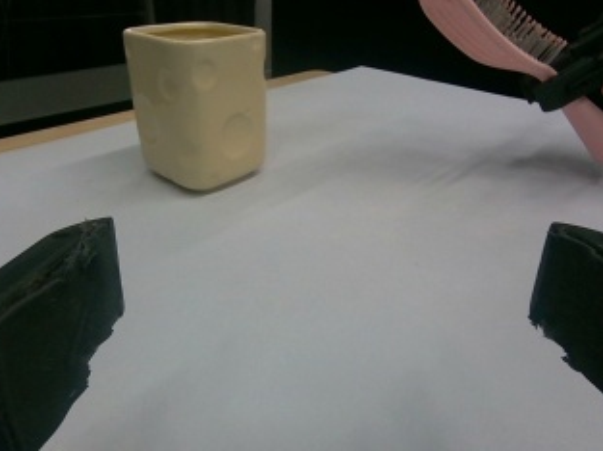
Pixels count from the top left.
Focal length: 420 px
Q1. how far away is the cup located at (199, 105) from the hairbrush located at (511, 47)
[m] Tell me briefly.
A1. Close to 0.230 meters.

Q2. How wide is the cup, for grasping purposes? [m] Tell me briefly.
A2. Roughly 0.098 meters.

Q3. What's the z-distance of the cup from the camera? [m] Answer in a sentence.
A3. Its depth is about 0.278 meters.

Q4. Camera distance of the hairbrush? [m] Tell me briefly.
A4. About 0.304 meters.

